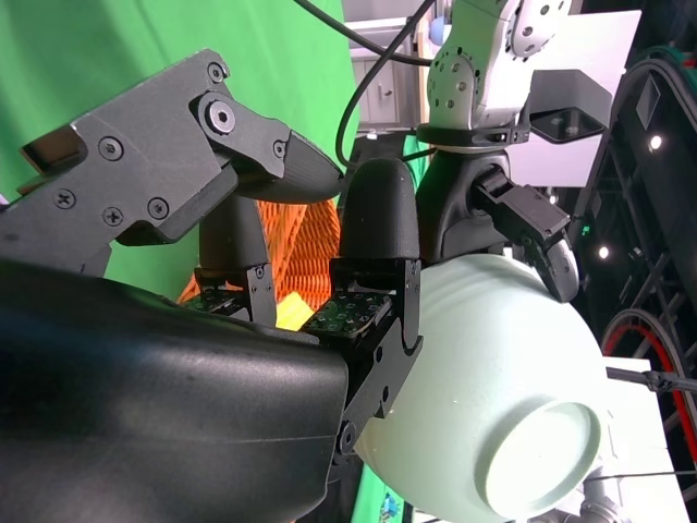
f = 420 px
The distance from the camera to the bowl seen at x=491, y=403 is 0.232 metres.
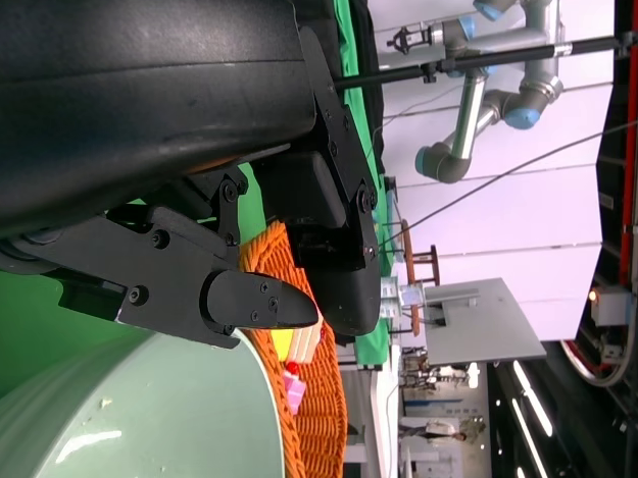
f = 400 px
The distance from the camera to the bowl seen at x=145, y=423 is 0.237 metres.
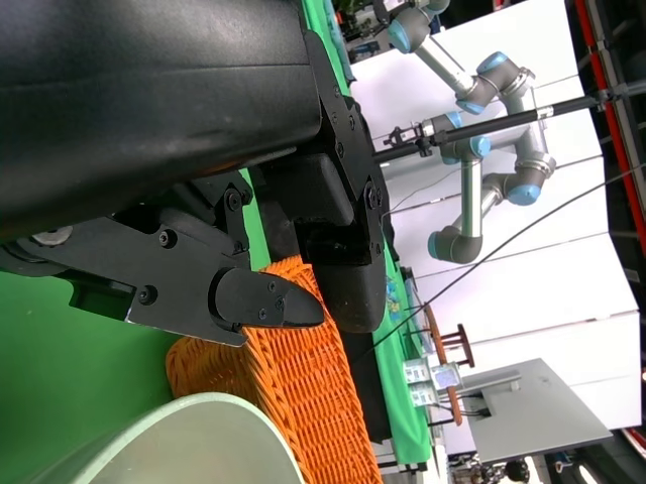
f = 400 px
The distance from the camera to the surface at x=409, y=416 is 0.870 metres.
